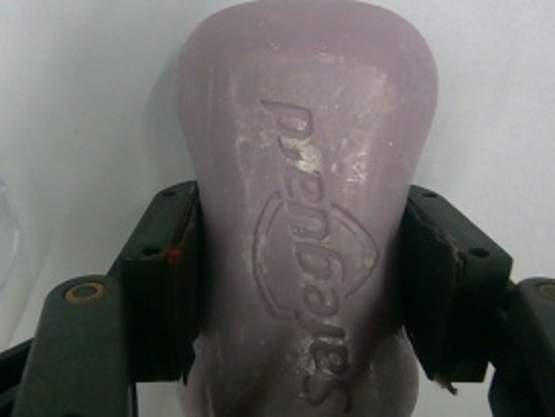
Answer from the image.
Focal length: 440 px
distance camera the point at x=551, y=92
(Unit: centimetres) 10.8 centimeters
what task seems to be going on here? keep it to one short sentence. the gripper seems to be grasping a bar of soap.
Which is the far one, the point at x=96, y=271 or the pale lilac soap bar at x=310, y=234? The point at x=96, y=271
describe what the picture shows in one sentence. a pale purple bar with raised or carved lettering sits between two black gripper fingers over a plain whitish surface.
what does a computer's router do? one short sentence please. it passes data between networks, like your home devices and the internet.
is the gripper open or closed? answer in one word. closed
